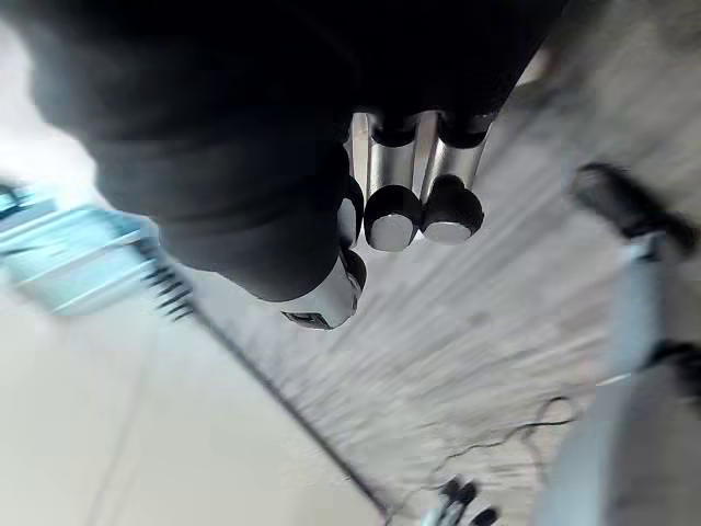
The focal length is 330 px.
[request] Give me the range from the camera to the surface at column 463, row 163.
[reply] 11.5 centimeters
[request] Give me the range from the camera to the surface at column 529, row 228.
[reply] 64.6 centimeters
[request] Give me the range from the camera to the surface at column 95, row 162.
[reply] 4.7 centimeters
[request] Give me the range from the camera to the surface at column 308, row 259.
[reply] 6.9 centimeters
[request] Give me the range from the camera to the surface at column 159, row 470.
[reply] 170.7 centimeters
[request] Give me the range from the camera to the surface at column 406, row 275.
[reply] 91.8 centimeters
